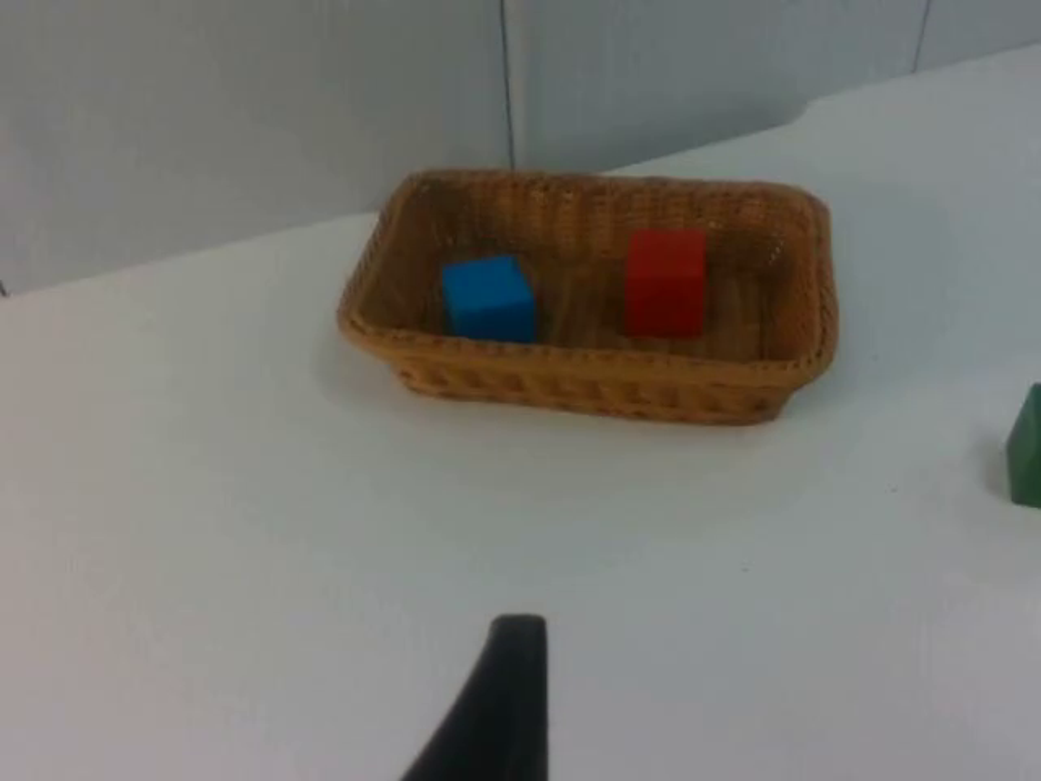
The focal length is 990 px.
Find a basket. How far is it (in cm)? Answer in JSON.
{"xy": [586, 392], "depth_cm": 59.9}
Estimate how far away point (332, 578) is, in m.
0.54
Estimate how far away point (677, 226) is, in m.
0.69
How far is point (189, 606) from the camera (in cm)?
52.5
